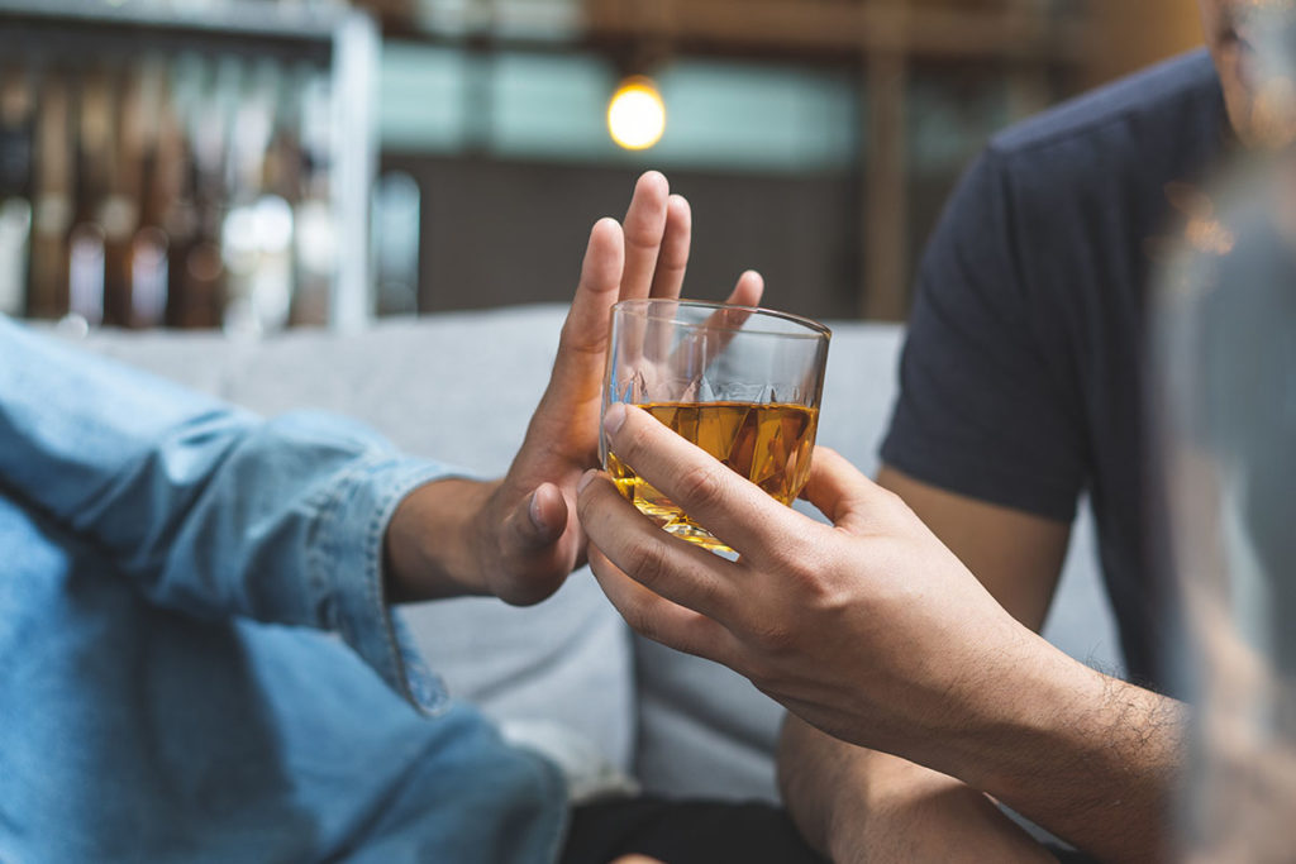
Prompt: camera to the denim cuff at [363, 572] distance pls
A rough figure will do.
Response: ~0.90 meters

